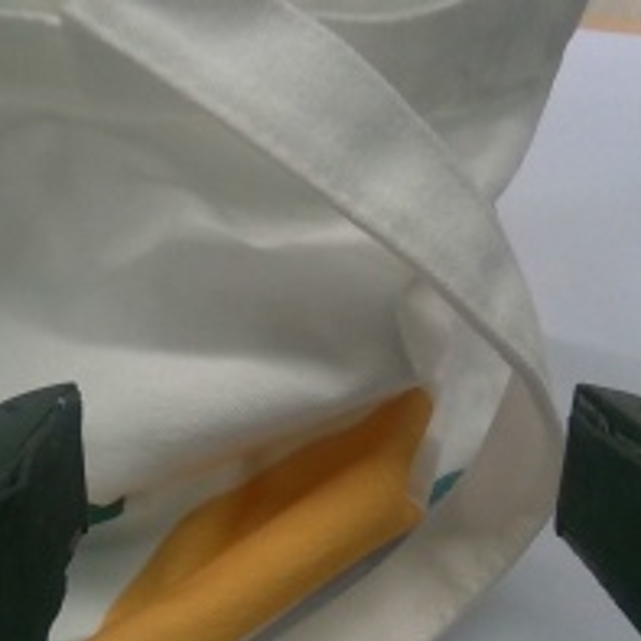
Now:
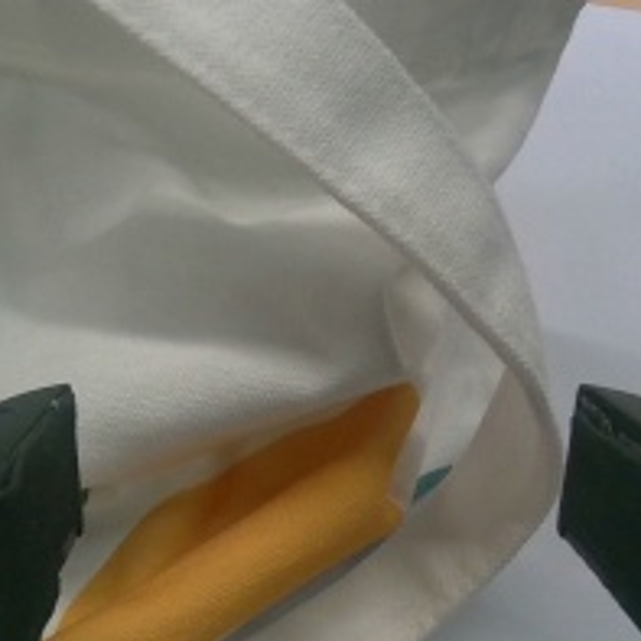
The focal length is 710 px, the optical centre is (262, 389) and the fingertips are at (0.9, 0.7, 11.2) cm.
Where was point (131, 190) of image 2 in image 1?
[160, 219]
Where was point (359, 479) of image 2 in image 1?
[378, 480]
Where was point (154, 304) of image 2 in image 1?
[183, 322]
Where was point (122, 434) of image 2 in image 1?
[158, 441]
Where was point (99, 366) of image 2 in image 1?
[135, 380]
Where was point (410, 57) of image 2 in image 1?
[413, 91]
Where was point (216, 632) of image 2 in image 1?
[252, 625]
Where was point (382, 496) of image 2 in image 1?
[400, 495]
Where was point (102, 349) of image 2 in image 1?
[137, 365]
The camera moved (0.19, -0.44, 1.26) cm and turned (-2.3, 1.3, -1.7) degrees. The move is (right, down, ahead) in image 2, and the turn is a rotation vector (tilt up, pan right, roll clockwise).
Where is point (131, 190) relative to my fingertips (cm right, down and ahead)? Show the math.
Same point in image 1: (160, 219)
Lens distortion: small
With the camera's turn undone = (160, 219) rotated by (2.3, -1.3, 1.7) degrees = (148, 185)
Shift in x = 148 − 131 = 17 px
Pixels from centre = 148 − 262 = -114 px
Depth = (focal length × move right − pixels from centre × move ahead) / shift = (710 × 0.19 − (-114) × 1.26) / 17 = (134.9 − (-143.64)) / 17 = 278.54 / 17 = 16.4 cm
Right of the camera = (x − centre x) × depth / focal length = (131 − 262) × 16.4 / 710 = -3.0 cm
Down from the camera = (y − centre y) × depth / focal length = (190 − 389) × 16.4 / 710 = -4.6 cm
Offset = (right, down, depth) − fingertips = (-3.0, -4.6, 16.4) − (0.9, 0.7, 11.2) = (-3.9, -5.3, 5.2) cm
Would the fingertips close on that exact spot? no
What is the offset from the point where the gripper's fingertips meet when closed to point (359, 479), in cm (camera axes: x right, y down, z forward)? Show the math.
Same point in image 1: (378, 480)
Lens distortion: small
With the camera's turn undone = (378, 480) rotated by (2.3, -1.3, 1.7) degrees = (359, 454)
Shift in y = 454 − 479 = -25 px
Pixels from centre = 454 − 389 = 65 px
Depth = (focal length × move down − pixels from centre × move ahead) / shift = (710 × (-0.44) − 65 × 1.26) / (-25) = (-312.4 − 81.9) / (-25) = -394.3 / (-25) = 15.8 cm
Right of the camera = (x − centre x) × depth / focal length = (359 − 262) × 15.8 / 710 = 2.2 cm
Down from the camera = (y − centre y) × depth / focal length = (479 − 389) × 15.8 / 710 = 2.0 cm
Offset = (right, down, depth) − fingertips = (2.2, 2.0, 15.8) − (0.9, 0.7, 11.2) = (1.3, 1.3, 4.6) cm
Would the fingertips close on that exact spot? no
